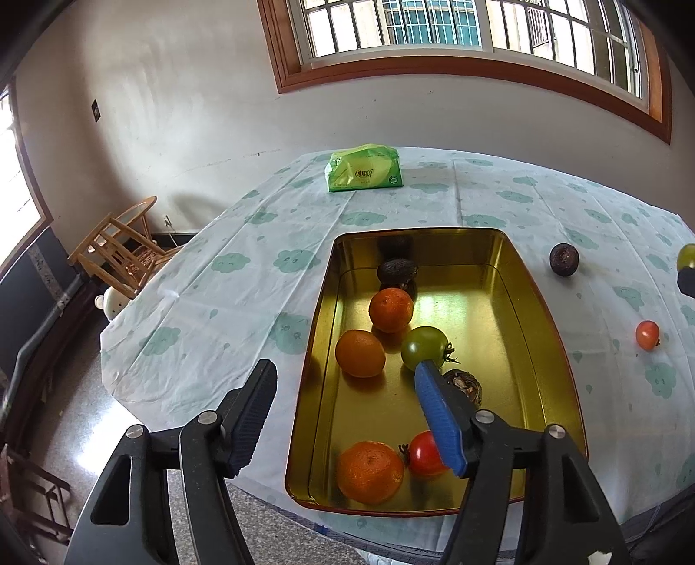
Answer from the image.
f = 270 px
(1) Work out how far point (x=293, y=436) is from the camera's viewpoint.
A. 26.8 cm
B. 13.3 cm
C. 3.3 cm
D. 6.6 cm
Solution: B
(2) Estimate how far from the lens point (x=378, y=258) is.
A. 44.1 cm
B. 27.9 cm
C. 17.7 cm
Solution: B
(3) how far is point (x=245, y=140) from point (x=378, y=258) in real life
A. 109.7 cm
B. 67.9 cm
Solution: A
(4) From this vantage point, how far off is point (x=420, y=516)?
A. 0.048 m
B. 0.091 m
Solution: B
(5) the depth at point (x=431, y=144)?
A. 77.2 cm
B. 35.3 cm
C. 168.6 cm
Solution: A
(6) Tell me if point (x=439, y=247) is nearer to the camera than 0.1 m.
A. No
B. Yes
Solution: A
